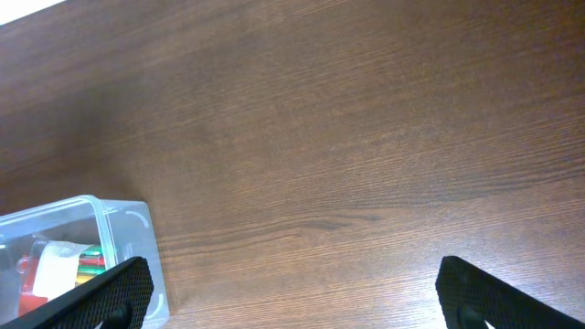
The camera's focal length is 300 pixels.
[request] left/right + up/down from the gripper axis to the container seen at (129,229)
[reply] left 19.0 cm, then down 14.3 cm
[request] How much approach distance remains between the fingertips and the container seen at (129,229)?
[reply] about 20.9 cm
